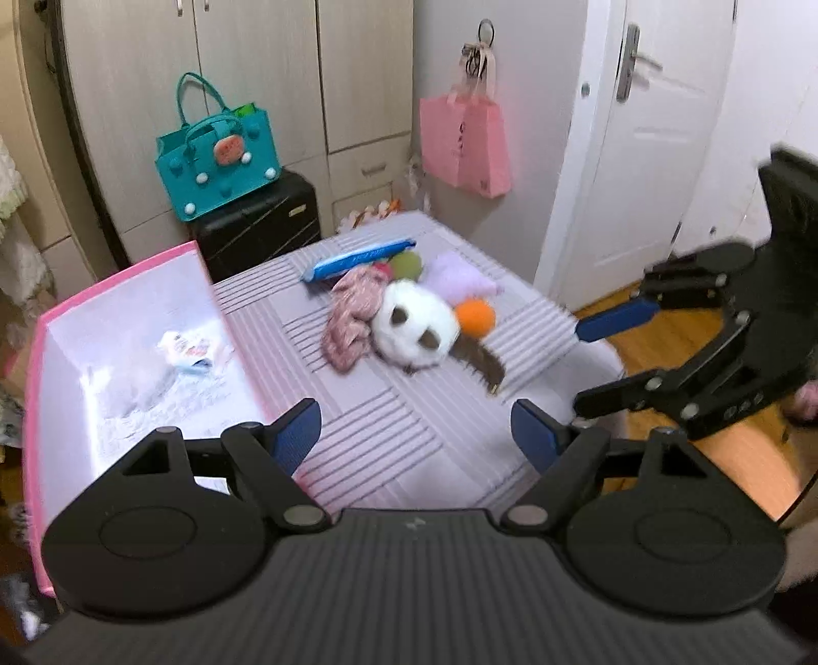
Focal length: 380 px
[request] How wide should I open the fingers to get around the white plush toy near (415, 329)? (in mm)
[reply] About 74 millimetres.
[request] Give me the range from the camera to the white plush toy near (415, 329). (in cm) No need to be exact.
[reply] About 33 centimetres.
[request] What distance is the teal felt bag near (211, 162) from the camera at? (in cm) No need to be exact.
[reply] About 77 centimetres.
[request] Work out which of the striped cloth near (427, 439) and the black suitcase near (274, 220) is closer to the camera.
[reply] The striped cloth.
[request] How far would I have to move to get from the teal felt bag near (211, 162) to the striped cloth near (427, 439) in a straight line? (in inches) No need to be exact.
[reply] About 32 inches.
